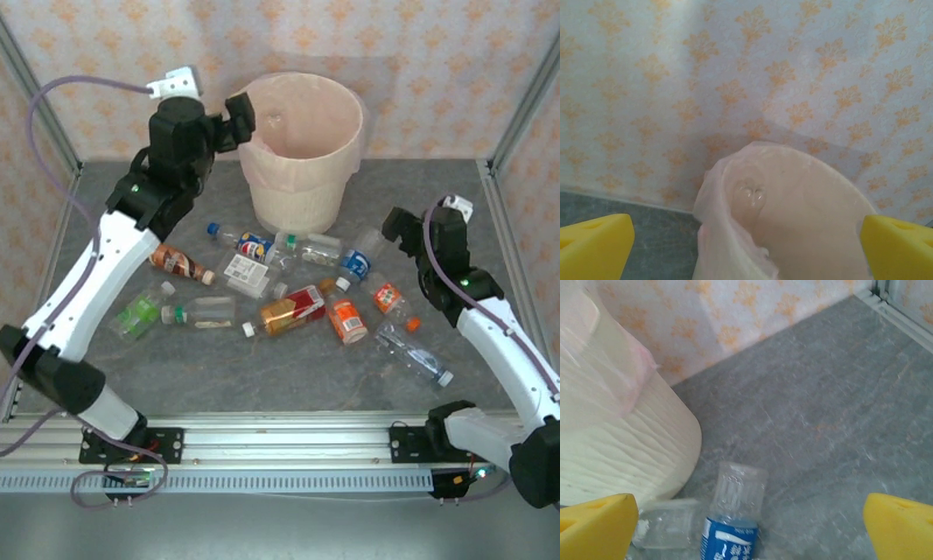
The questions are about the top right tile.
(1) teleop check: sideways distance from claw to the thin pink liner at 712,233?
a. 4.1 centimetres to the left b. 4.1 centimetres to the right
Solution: a
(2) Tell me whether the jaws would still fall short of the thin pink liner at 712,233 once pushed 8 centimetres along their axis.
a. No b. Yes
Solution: b
